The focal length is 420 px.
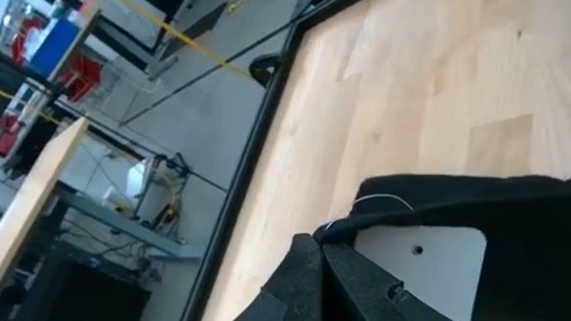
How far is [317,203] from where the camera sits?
46.4 centimetres

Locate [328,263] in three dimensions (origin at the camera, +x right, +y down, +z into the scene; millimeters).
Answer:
(9, 21, 86)

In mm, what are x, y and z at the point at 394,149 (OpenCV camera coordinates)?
(109, -10, 427)

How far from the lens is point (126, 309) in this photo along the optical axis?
7.628 feet

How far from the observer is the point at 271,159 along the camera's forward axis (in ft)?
1.93

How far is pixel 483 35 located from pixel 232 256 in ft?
1.23

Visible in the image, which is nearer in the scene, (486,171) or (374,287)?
(374,287)

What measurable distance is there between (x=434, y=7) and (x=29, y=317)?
239.3 cm

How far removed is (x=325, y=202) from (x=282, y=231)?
2.51 inches

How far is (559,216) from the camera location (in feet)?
0.85

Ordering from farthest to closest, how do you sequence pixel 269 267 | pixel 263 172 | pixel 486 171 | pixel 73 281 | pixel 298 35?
pixel 73 281 > pixel 298 35 > pixel 263 172 > pixel 269 267 > pixel 486 171

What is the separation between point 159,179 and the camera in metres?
2.82

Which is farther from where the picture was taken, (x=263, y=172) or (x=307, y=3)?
(x=307, y=3)

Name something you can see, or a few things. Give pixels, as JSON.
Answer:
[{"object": "white tag", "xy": [430, 268]}]

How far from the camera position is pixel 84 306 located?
220.3cm

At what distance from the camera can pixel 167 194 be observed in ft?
9.19

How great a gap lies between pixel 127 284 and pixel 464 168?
93.30 inches

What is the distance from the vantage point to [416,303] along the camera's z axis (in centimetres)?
6.7
